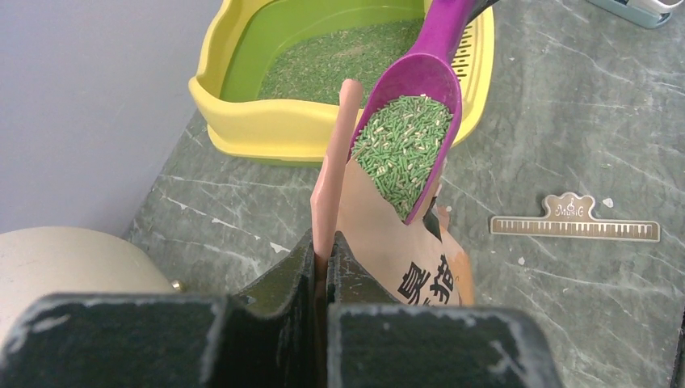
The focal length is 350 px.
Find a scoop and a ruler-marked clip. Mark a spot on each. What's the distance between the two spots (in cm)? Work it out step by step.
Scoop: at (419, 74), depth ≈ 21.4 cm
Ruler-marked clip: at (569, 221), depth ≈ 35.7 cm
Gap in the image plane ≈ 21.3 cm
Depth gap = 35.7 - 21.4 = 14.3 cm
Distance = sqrt(gap in the image plane^2 + depth gap^2) = sqrt(21.3^2 + 14.3^2) = 25.7 cm
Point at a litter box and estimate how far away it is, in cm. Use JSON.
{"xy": [272, 131], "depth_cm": 39.7}
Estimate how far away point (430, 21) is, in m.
0.216
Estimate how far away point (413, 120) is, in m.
0.216
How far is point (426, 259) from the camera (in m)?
0.199
